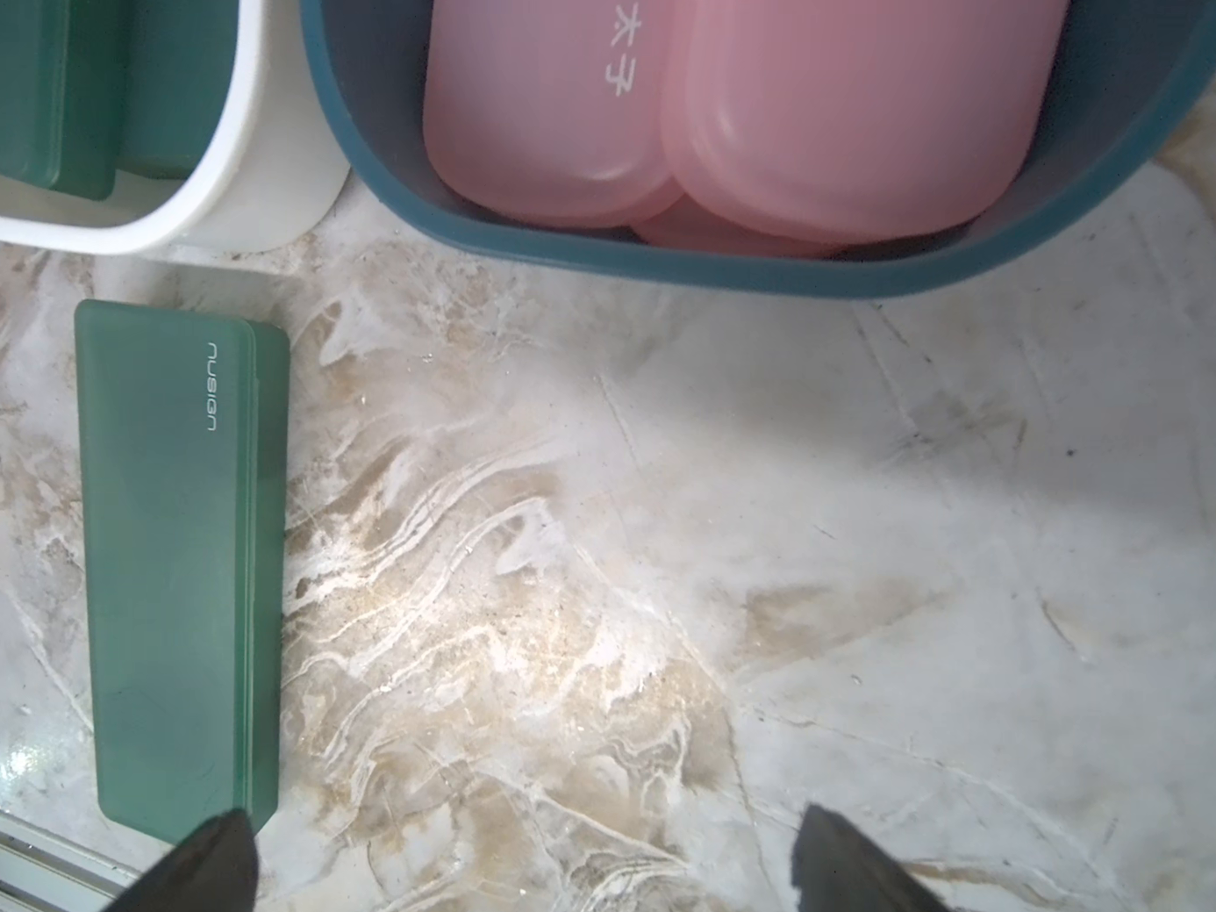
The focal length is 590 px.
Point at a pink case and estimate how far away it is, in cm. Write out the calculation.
Location: (852, 104)
Edges: (662, 114), (1038, 114)
Span in pixels = 1038 - 662 = 376 px
Real span ≈ 7.4 cm
Depth = focal length · real span / span in pixels = 590 · 7.4 / 376 = 11.6 cm
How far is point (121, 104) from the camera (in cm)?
17.9
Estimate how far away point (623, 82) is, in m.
0.130
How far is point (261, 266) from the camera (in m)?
0.213
